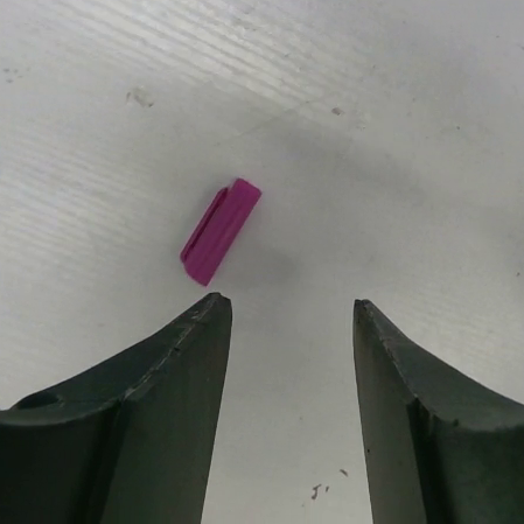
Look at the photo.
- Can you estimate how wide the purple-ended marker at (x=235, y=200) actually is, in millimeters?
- 14 mm.
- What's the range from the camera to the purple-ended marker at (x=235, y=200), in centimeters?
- 19.2 cm.
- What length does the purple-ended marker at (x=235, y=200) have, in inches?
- 1.7 in.
